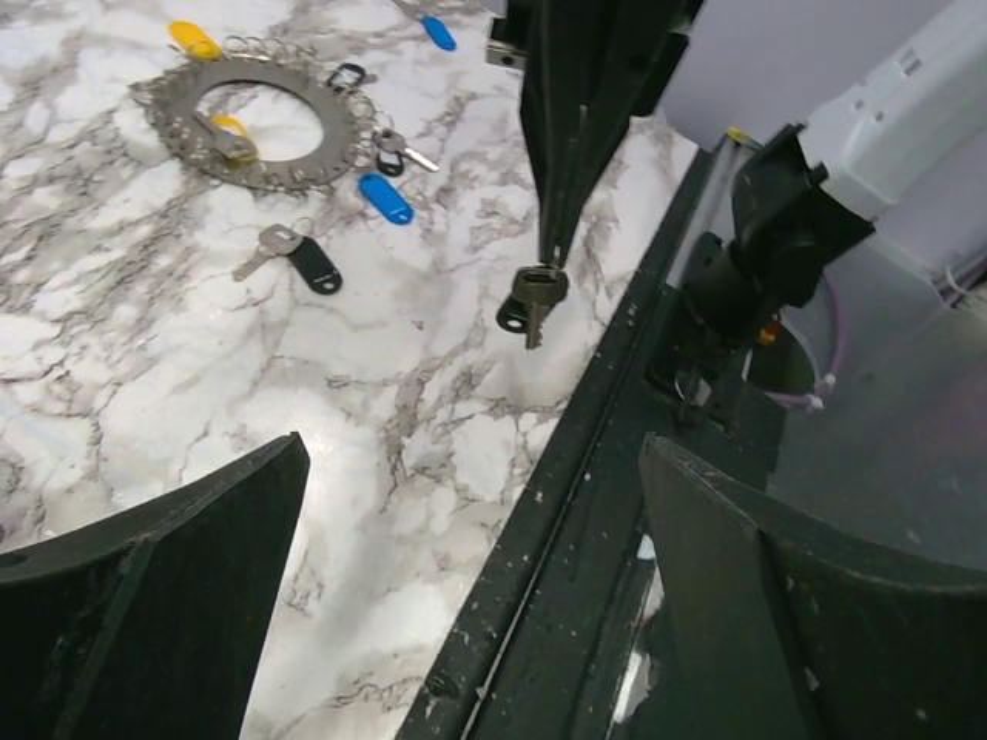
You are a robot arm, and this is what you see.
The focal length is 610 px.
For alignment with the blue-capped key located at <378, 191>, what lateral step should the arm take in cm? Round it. My estimate is 8 centimetres to the left.
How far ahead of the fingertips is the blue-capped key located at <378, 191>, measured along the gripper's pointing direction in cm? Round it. About 30 centimetres.
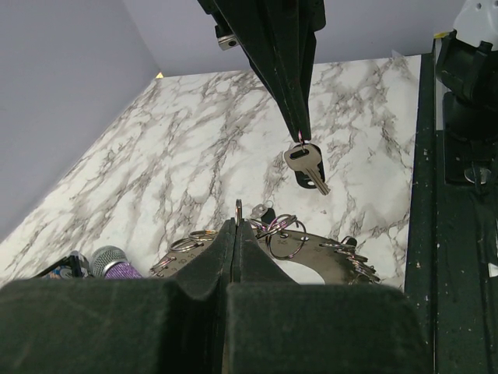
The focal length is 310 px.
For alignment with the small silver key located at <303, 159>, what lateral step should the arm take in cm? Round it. My estimate is 4 centimetres to the right.
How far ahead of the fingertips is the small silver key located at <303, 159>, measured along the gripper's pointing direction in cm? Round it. About 7 centimetres.
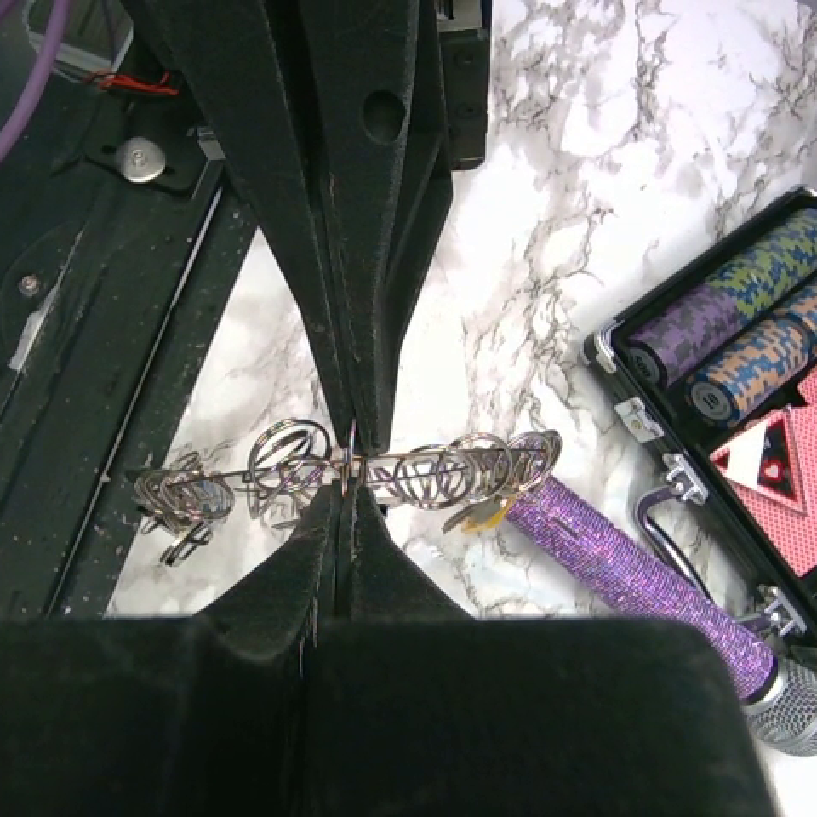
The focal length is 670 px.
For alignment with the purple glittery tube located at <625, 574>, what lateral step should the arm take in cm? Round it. My estimate is 15 centimetres to the right.
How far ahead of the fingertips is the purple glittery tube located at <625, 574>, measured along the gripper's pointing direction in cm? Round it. About 9 centimetres.
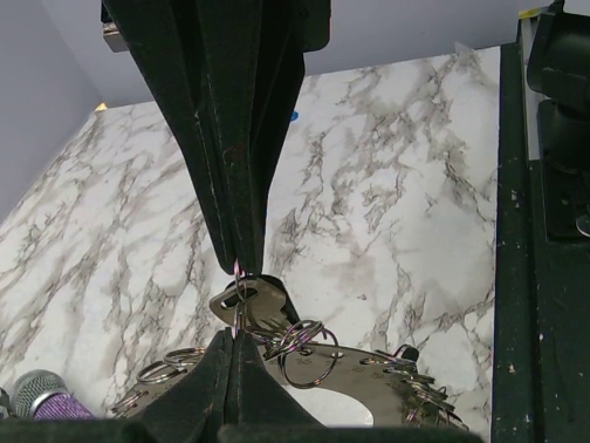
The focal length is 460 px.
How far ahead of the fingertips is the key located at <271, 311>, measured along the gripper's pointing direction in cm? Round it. About 1 centimetre.
